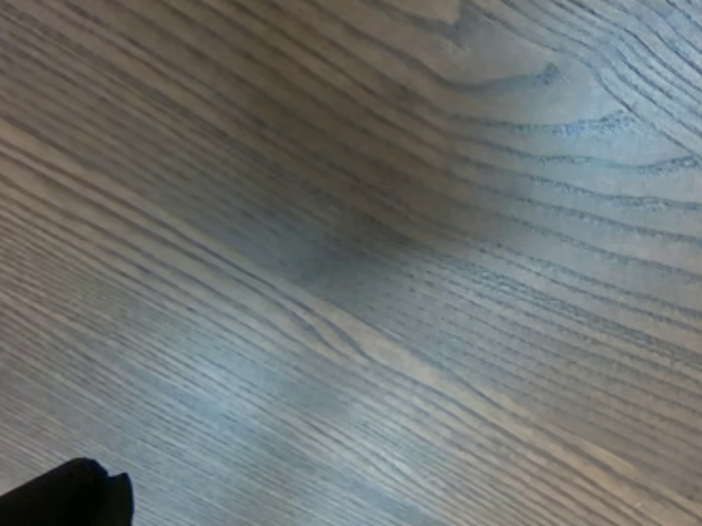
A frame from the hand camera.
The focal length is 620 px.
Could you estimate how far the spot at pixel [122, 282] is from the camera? ~262 mm
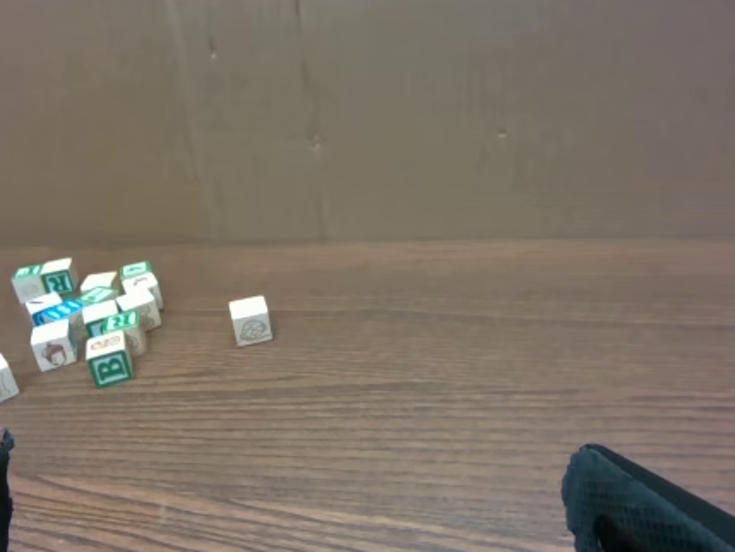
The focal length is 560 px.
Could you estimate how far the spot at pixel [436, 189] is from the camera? ~609 mm
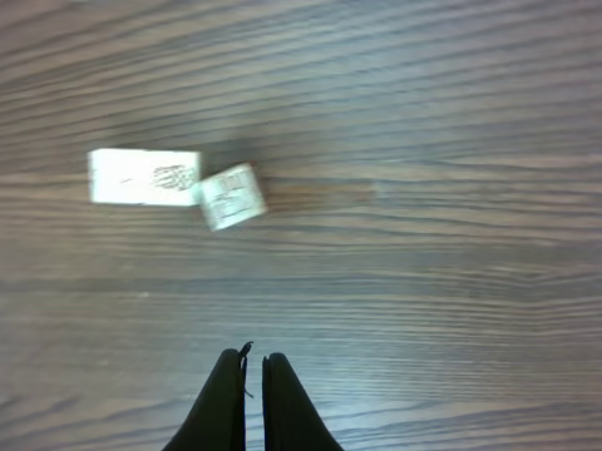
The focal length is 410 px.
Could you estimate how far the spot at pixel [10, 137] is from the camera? ~249 mm
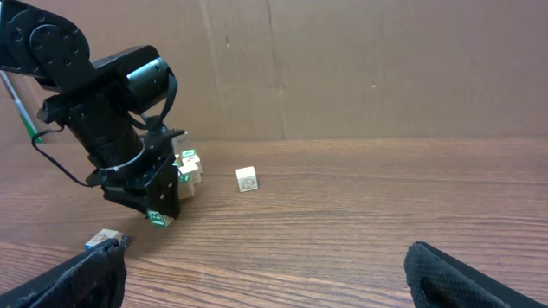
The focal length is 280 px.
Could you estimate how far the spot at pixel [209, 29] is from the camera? ~586 mm
